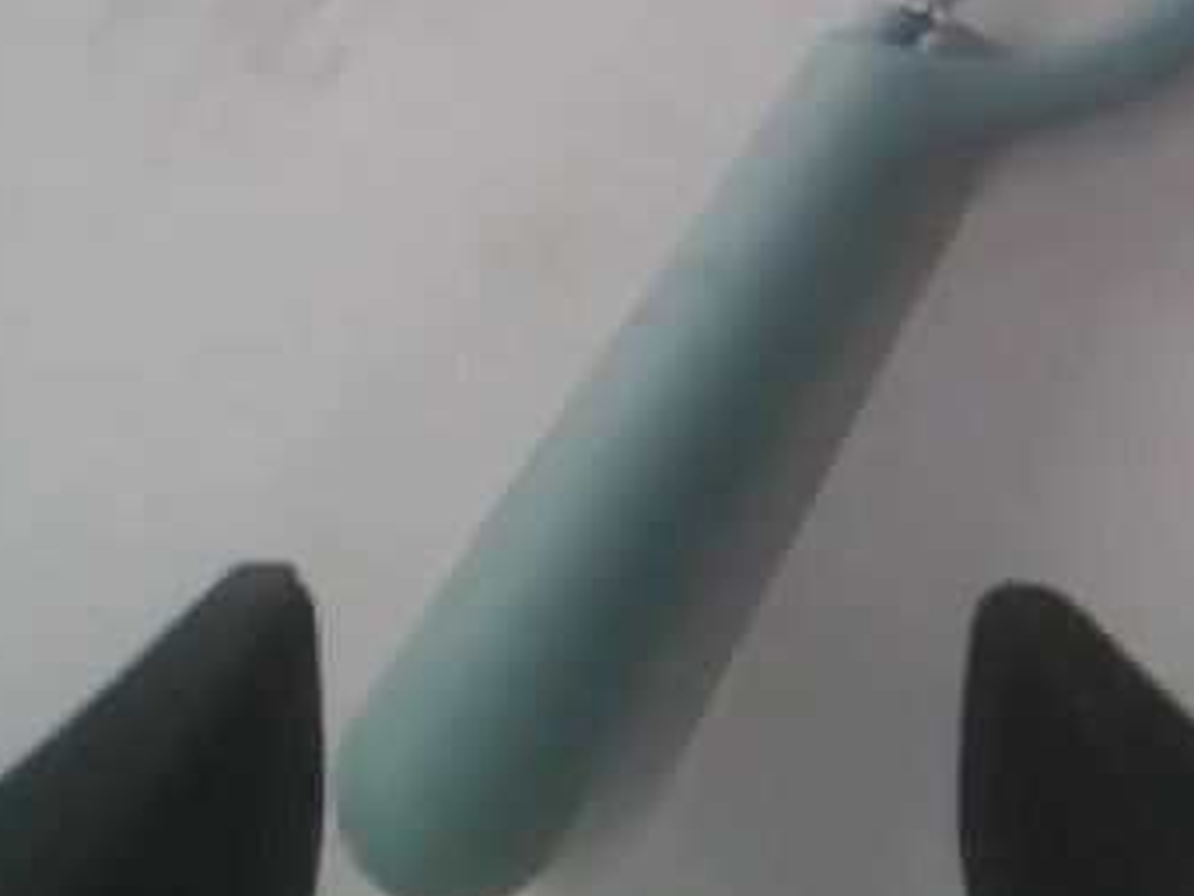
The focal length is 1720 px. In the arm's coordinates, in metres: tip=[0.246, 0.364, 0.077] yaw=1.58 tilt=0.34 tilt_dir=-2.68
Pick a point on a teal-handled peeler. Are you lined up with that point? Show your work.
Teal-handled peeler: at (716, 432)
Where the gripper would land: (726, 567)
Offset right in the picture ≈ -0.001 m
Offset up in the picture ≈ 0.015 m
Picture right, in the arm's axes = (cos(yaw), sin(yaw)) = (cos(1.58), sin(1.58)) = (-0.009, 1.000)
Picture up, in the arm's axes = (-sin(yaw), cos(yaw)) = (-1.000, -0.009)
Move = offset right · picture right + offset up · picture up = -0.001 · (-0.009, 1.000) + 0.015 · (-1.000, -0.009) = (-0.015, -0.001) m
Goal = tip + move = (0.246, 0.364) + (-0.015, -0.001) = (0.231, 0.363) m
Length of the move = √((-0.015)² + (-0.001)²) = 0.015 m
Lined up (within 0.02 m)? 0.015 < 0.02, so yes
